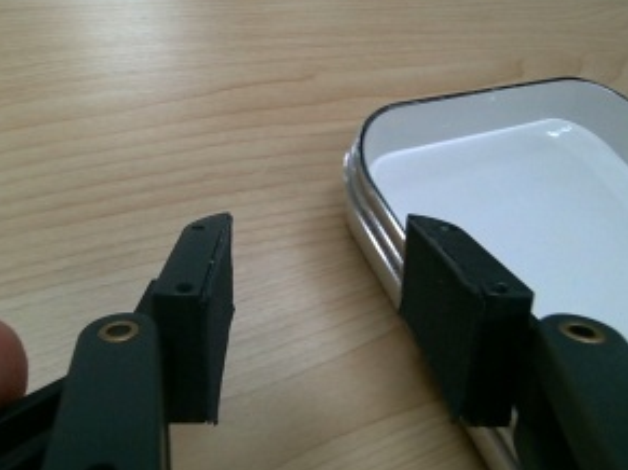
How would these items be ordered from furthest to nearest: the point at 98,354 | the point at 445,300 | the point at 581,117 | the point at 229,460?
the point at 581,117 → the point at 229,460 → the point at 445,300 → the point at 98,354

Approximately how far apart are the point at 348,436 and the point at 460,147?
130 millimetres

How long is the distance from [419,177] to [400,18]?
0.12m

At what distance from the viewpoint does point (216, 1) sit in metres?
0.22

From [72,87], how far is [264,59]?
8.2 centimetres

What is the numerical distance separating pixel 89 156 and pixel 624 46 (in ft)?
1.15

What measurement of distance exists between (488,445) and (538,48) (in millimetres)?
257

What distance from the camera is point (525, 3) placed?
1.053ft

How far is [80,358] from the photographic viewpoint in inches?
2.37

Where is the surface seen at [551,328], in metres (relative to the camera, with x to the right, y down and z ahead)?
(0.034, 0.014, 0.071)

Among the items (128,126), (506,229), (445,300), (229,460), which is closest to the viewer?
(445,300)

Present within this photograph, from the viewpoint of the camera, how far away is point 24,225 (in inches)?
5.16

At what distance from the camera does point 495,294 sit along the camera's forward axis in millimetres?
74

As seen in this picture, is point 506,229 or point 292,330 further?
point 506,229

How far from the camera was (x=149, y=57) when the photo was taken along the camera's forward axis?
7.22 inches

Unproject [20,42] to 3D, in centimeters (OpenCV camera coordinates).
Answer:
(-11.2, -7.4, 16.7)

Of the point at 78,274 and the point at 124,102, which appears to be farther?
the point at 124,102

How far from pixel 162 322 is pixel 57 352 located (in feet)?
0.21

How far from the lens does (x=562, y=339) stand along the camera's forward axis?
69 millimetres

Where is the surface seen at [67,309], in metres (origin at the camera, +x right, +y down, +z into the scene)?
(-0.068, 0.021, 0.123)

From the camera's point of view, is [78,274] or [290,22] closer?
[78,274]

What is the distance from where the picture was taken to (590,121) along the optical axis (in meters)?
0.22

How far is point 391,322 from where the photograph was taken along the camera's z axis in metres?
0.15
